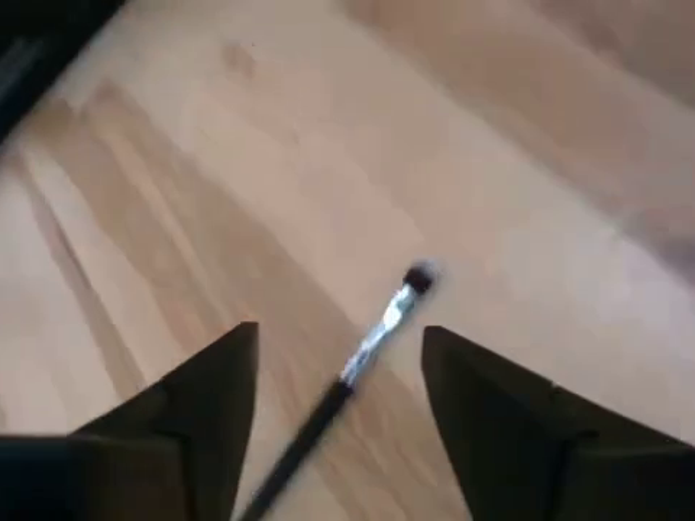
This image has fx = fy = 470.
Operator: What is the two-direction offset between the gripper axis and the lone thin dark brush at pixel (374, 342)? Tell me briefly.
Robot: It's 1.8 centimeters right and 3.4 centimeters down.
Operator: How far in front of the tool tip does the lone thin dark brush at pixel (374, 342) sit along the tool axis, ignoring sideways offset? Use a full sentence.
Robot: The lone thin dark brush at pixel (374, 342) lies ahead of the gripper tips, along the gripper axis, by 5.8 centimeters.
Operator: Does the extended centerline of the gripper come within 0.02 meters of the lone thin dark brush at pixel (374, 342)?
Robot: no
